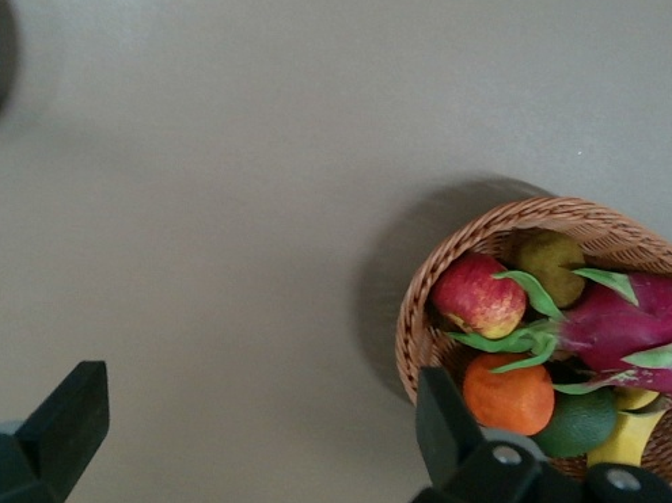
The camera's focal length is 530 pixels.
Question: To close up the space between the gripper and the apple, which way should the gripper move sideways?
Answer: right

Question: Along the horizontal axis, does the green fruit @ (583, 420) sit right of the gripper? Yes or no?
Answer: yes

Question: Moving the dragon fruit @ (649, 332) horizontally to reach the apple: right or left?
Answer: left

